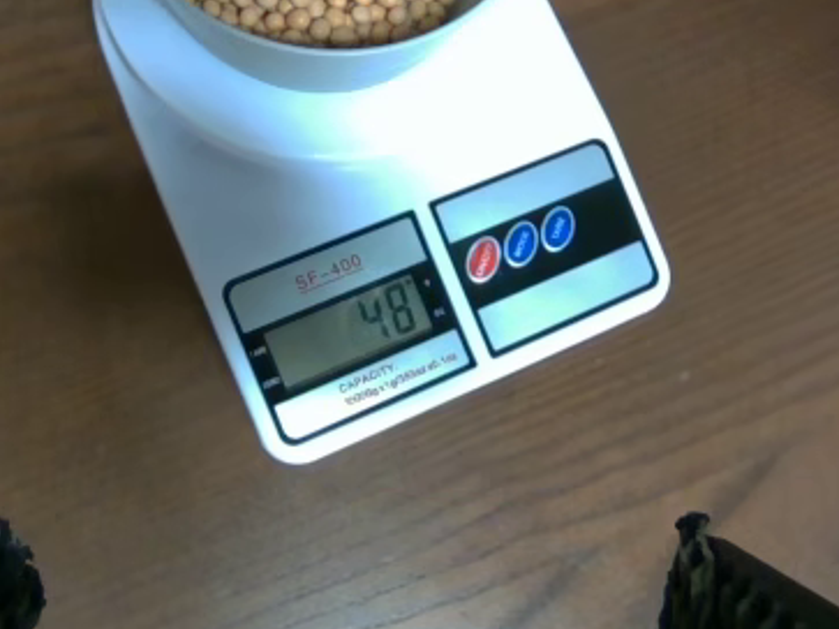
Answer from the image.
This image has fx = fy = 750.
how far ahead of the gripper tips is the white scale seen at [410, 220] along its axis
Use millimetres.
164 mm from the fingertips.
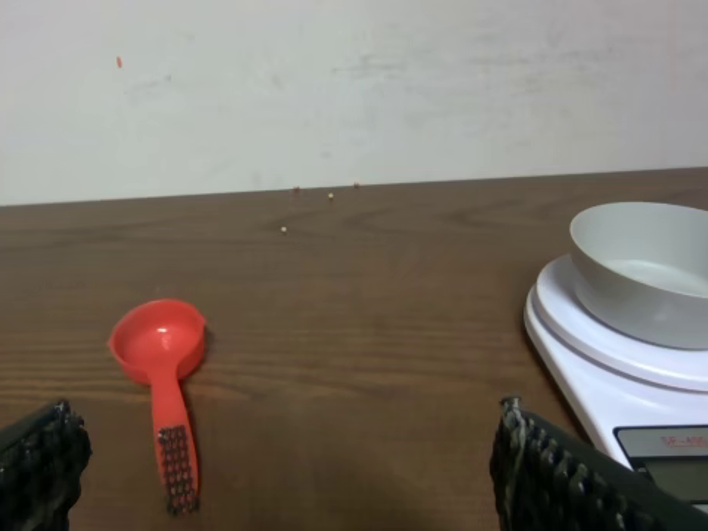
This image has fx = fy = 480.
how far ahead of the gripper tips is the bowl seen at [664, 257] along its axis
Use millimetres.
235 mm from the fingertips.
